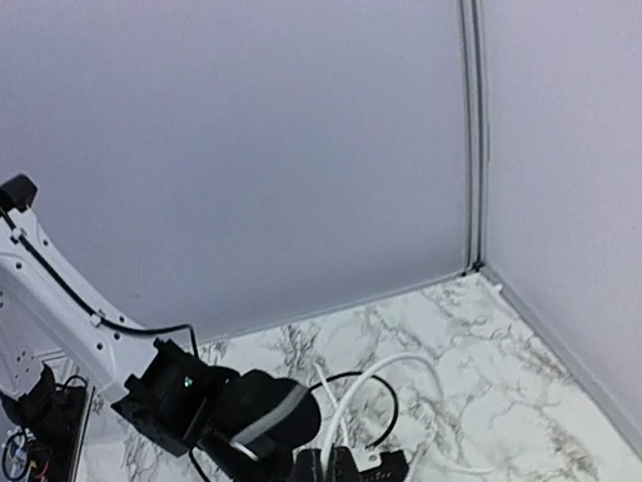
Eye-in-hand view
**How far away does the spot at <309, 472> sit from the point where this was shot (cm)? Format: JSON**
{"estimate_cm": 7.9}

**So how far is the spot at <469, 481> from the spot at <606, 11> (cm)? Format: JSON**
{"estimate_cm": 53.9}

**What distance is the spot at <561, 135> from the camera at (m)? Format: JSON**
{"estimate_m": 0.494}

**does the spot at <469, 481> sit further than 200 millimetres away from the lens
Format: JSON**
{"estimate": true}

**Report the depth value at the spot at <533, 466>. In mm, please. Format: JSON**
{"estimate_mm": 410}

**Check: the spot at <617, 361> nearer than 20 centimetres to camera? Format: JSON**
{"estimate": false}

